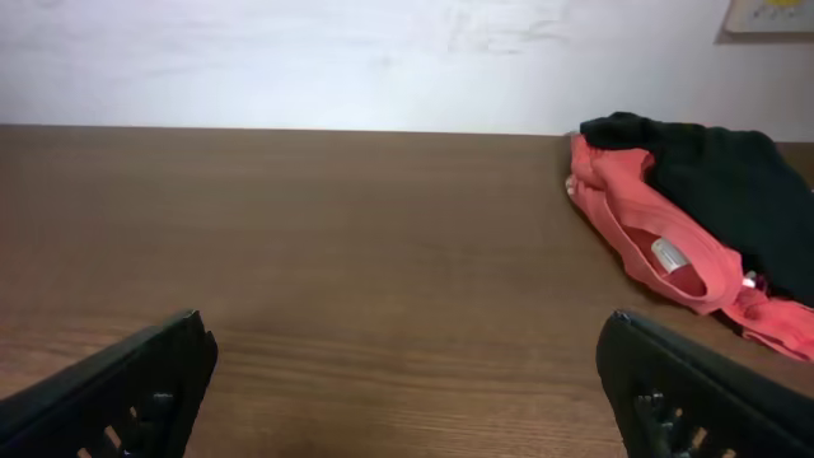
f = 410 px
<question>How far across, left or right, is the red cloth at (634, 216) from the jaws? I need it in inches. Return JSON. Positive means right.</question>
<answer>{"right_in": 8.1}</answer>
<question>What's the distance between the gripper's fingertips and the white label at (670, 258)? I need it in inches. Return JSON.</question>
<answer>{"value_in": 12.2}</answer>
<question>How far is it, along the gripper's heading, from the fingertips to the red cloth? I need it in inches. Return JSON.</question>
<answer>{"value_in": 10.6}</answer>
